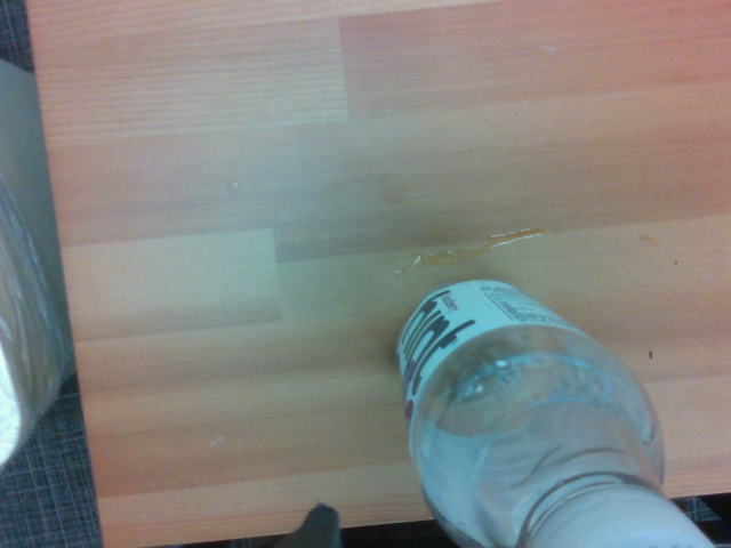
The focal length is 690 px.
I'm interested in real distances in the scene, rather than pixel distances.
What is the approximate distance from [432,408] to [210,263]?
152mm

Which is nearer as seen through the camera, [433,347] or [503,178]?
[433,347]

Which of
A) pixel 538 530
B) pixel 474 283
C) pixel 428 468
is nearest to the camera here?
pixel 538 530

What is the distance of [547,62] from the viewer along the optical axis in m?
0.300

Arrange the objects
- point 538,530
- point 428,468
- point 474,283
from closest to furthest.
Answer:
1. point 538,530
2. point 428,468
3. point 474,283

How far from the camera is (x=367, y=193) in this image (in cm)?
30.4

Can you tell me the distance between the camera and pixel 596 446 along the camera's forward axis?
0.149m

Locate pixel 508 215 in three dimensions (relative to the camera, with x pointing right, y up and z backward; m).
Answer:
(0.063, 0.023, -0.306)

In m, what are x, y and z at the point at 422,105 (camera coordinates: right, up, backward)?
(0.024, 0.070, -0.301)

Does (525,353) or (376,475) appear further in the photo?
(376,475)

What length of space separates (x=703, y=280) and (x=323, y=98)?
18.5 centimetres

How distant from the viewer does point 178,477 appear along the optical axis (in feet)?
1.036

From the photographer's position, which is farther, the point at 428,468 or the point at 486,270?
the point at 486,270

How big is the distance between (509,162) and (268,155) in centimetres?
10.5

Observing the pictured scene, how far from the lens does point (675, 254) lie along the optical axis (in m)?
0.308

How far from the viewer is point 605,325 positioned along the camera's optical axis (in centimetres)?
31.1

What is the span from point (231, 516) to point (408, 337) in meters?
0.127

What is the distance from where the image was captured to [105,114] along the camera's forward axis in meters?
0.300

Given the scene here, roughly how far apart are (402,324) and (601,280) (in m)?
0.090

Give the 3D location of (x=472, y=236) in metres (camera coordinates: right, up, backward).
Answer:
(0.047, 0.013, -0.307)

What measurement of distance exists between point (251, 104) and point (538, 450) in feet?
0.671

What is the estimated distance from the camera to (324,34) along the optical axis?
298 mm

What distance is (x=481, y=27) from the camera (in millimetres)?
298
